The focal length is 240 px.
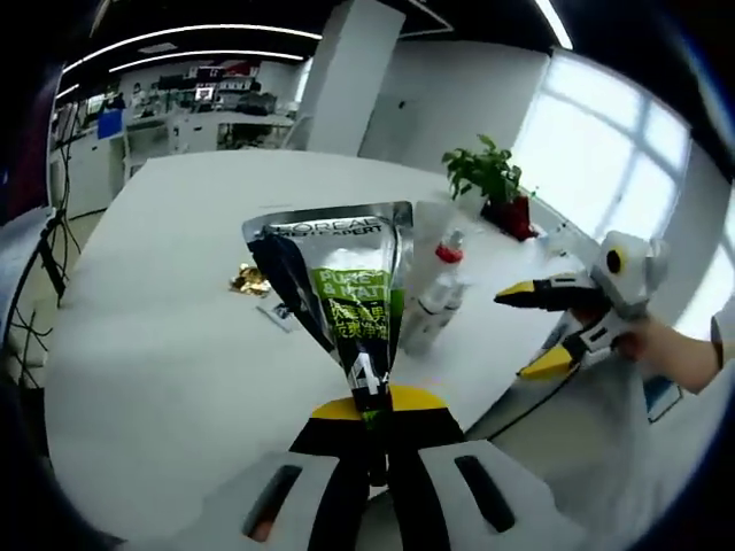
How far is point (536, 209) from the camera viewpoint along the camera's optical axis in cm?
190.4

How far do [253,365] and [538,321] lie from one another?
59.4 centimetres

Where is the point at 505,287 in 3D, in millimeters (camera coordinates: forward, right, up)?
(567, 345, -31)

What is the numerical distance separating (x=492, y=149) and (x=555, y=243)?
0.538 metres

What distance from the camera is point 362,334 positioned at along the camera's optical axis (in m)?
0.092

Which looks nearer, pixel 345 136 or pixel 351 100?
pixel 351 100

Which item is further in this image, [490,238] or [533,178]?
[533,178]

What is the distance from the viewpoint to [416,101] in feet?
8.645

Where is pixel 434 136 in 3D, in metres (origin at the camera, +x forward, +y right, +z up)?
(2.600, 0.763, 1.728)

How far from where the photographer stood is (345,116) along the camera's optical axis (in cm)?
250.7

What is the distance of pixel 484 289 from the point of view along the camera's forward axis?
522 millimetres

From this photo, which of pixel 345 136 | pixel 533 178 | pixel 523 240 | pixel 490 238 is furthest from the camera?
pixel 345 136

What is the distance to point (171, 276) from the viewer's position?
0.285 m

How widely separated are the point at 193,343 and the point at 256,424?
12.5 centimetres

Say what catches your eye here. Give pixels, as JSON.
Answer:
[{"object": "white round counter", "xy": [160, 344]}, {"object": "silver-and-green foil skincare sachet", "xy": [345, 299]}]

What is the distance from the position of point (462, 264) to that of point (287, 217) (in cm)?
53.0

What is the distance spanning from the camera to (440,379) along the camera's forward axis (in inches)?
11.95

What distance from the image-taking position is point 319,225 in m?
0.128
